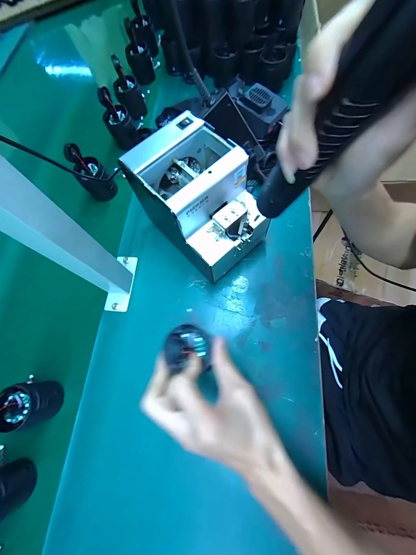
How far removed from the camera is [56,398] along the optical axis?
1.082ft

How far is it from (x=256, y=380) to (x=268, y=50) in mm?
646

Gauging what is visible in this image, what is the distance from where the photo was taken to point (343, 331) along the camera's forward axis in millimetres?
464

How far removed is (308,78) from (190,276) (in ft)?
0.987

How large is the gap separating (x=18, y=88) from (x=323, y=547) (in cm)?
129.7

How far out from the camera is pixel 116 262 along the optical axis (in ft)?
1.125

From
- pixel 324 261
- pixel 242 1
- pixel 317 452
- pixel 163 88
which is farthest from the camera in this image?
pixel 324 261

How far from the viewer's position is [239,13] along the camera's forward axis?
1.519 ft

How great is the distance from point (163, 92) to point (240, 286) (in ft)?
1.838

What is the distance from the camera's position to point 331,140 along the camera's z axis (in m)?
0.152

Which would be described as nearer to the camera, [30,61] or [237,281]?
[237,281]

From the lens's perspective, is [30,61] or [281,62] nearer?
[281,62]

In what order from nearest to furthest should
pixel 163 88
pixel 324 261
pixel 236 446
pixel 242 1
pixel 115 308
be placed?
pixel 236 446 → pixel 115 308 → pixel 242 1 → pixel 163 88 → pixel 324 261

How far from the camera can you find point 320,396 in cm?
32.2

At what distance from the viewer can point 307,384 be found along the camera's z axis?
1.083 ft

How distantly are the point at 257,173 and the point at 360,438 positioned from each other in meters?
0.477

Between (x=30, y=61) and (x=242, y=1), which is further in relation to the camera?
(x=30, y=61)

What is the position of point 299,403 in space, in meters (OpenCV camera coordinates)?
(0.128, 0.175, 0.321)

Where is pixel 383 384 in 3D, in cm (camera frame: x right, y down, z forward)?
(29.5, 17.9, 38.5)

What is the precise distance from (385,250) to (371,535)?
77.2 centimetres

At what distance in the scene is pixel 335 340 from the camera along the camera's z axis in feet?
1.516

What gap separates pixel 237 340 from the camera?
35.5 cm

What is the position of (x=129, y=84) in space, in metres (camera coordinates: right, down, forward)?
(-0.174, -0.425, 0.506)
